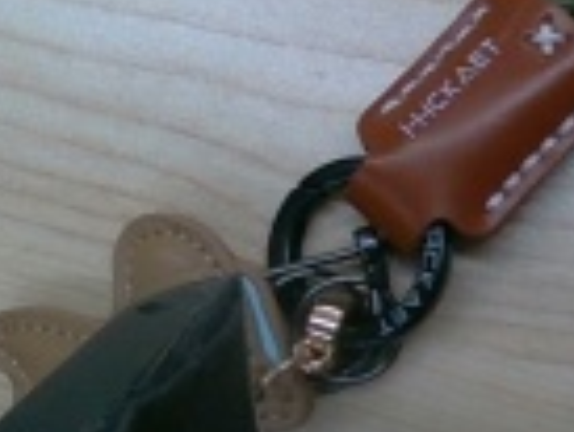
Operator: What's the z-distance of the keychain at (483, 106) from the camera? (in inches) Round it. Digits only.
Robot: 5
Operator: Along the viewing direction, how far away is the surface at (190, 39)? (in inches) Round it. Digits only.
Robot: 6
Operator: Q: distance between the surface at (458, 73) and the surface at (513, 228)? (in inches) Round it. Digits only.
Robot: 1
